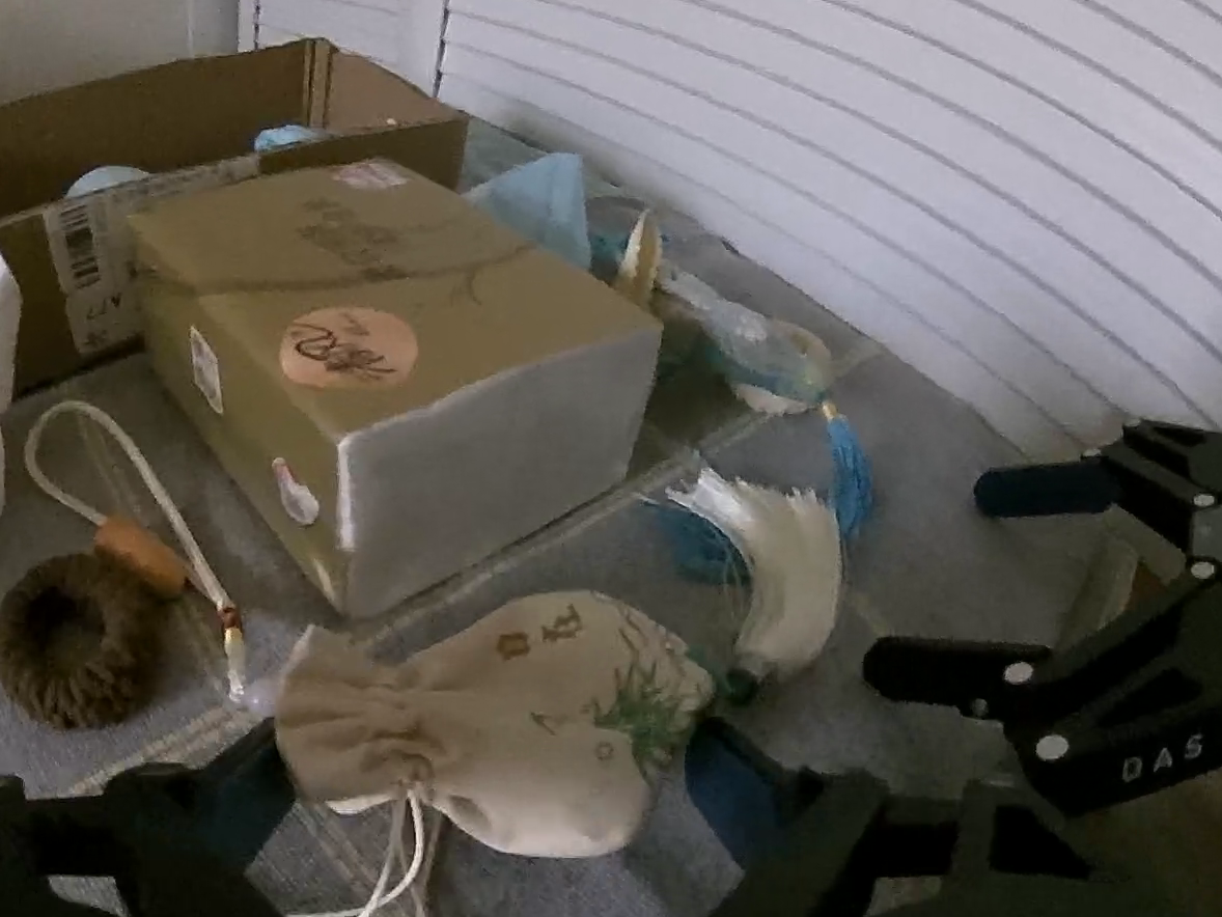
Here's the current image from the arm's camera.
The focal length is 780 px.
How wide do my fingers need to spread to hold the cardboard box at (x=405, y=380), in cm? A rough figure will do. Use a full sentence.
The physical width of the cardboard box at (x=405, y=380) comes out to 11cm.
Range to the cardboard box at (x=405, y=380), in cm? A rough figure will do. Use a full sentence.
The depth of the cardboard box at (x=405, y=380) is 15cm.
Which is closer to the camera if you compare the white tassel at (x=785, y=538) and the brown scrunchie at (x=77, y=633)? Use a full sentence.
Looking at the white tassel at (x=785, y=538) and the brown scrunchie at (x=77, y=633), the camera sits closer to the brown scrunchie.
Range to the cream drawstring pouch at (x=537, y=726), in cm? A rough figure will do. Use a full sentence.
Seen from the camera, the cream drawstring pouch at (x=537, y=726) lies at a depth of 13cm.
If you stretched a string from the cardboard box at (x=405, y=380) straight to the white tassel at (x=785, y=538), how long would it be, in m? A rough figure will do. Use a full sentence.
Measured in 3D, the distance from the cardboard box at (x=405, y=380) to the white tassel at (x=785, y=538) is 0.11m.
